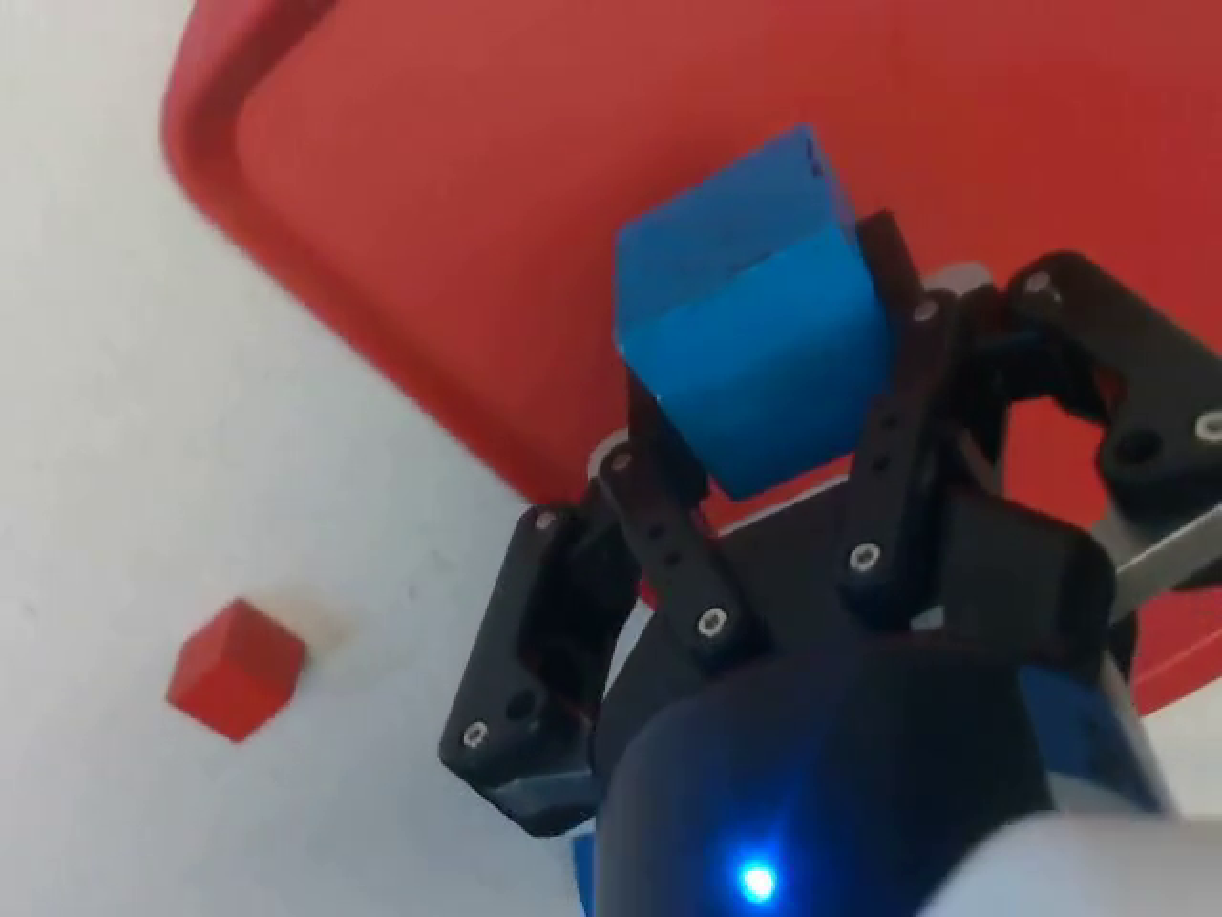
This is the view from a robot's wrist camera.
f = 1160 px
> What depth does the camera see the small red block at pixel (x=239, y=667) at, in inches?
About 14.7in
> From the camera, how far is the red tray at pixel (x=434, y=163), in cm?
About 31.1cm
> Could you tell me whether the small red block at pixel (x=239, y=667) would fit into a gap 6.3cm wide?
Yes
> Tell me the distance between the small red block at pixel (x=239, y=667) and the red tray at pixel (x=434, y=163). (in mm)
About 173mm
